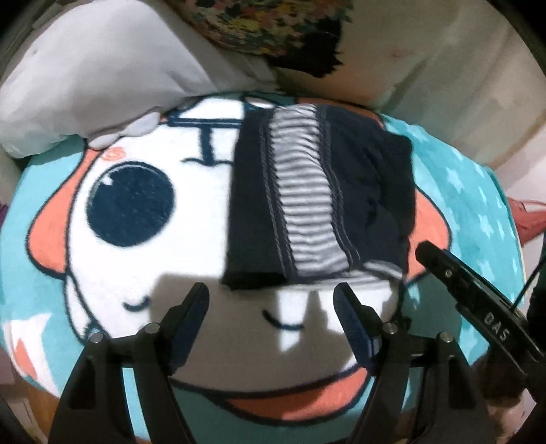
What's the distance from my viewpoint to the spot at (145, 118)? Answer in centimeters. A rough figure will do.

around 18 centimeters

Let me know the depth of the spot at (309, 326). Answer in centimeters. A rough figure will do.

around 14 centimeters

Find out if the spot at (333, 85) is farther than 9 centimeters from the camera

yes

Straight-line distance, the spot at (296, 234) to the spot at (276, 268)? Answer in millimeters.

around 24 millimeters

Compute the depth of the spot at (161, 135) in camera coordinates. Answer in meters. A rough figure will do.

around 0.19 meters

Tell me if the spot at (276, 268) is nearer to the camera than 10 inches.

yes

